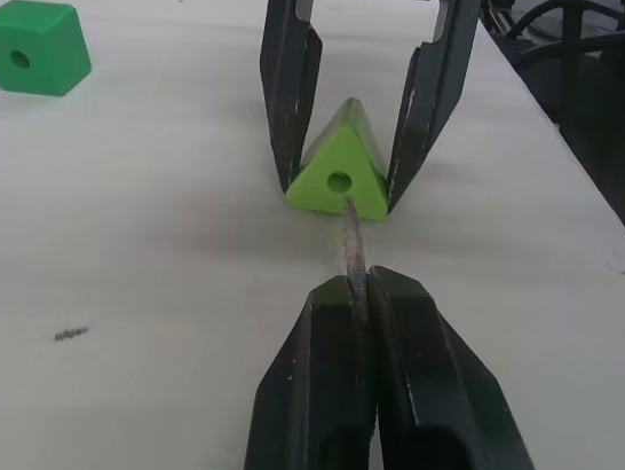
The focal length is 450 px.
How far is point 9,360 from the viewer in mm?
102

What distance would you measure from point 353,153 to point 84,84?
145mm

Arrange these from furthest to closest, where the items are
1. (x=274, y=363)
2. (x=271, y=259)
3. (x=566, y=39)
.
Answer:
(x=566, y=39) → (x=271, y=259) → (x=274, y=363)

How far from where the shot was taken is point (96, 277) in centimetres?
12.1

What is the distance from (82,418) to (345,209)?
0.09 m

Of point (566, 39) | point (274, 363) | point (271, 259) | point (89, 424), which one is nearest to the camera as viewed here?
point (274, 363)

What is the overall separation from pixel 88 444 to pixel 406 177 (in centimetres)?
10.5

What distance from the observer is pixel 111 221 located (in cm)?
13.8

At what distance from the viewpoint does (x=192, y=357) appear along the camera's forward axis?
0.345 ft

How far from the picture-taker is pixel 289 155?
0.14m

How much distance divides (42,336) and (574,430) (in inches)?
4.90

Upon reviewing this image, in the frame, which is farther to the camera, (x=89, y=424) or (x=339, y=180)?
(x=339, y=180)

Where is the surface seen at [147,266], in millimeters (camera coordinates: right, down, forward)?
(-46, 9, 125)

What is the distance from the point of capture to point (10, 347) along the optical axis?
0.343 feet

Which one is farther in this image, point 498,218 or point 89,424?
point 498,218

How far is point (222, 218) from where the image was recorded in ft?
0.46

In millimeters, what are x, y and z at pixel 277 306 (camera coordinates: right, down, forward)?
(-9, 19, 117)

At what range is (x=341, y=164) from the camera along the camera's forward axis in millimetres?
131

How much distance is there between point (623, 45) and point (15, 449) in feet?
3.26

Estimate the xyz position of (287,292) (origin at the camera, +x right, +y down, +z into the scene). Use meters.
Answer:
(-0.007, 0.015, 0.121)

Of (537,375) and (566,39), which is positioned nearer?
(537,375)

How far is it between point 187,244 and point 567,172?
146mm

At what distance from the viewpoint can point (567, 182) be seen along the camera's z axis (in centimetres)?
16.9
